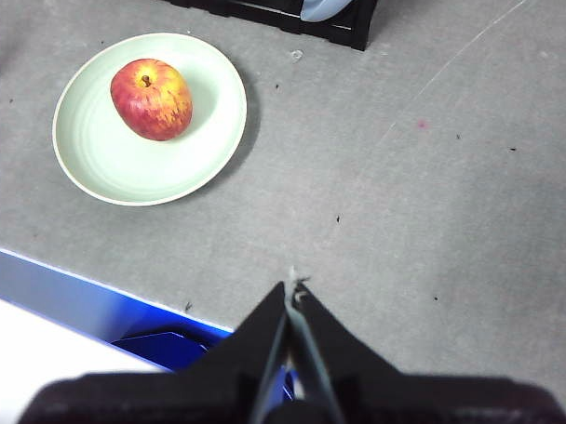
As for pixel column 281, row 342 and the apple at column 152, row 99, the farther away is the apple at column 152, row 99.
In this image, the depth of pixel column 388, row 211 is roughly 400 millimeters.
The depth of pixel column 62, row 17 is 509 millimeters.
